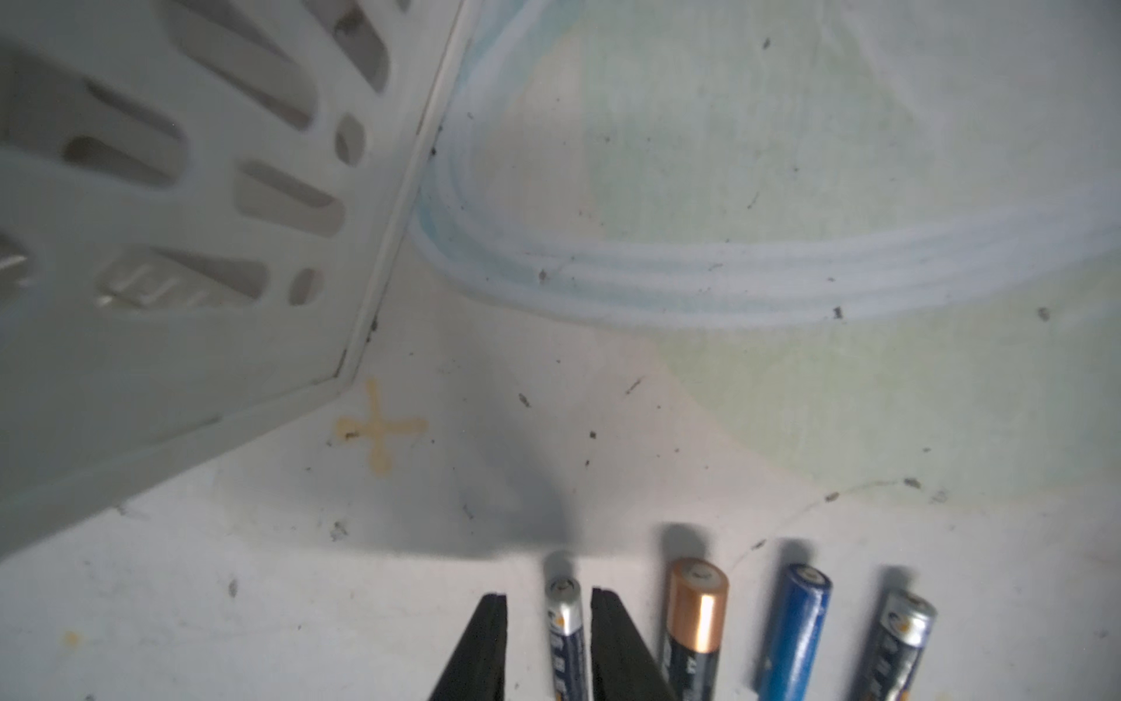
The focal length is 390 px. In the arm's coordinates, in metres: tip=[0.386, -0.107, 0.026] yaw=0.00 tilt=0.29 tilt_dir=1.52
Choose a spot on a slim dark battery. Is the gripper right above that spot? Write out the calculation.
Slim dark battery: pixel (564, 631)
Where the gripper would land: (549, 555)
Gap right in the image ≈ 0.004 m
Gap up in the image ≈ -0.017 m
Image right, in the arm's axes = (cos(yaw), sin(yaw)) = (cos(0.00), sin(0.00)) = (1.000, 0.000)
Image up, in the arm's axes = (-sin(yaw), cos(yaw)) = (0.000, 1.000)
Move = gap right × image right + gap up × image up = 0.004 × (1.000, 0.000) + (-0.017) × (0.000, 1.000) = (0.004, -0.017) m
Goal = tip + move = (0.386, -0.107) + (0.004, -0.017) = (0.390, -0.124) m
Length of the move = √(0.004² + (-0.017)²) = 0.017 m
Lined up (within 0.02 m)? 0.017 < 0.02, so yes
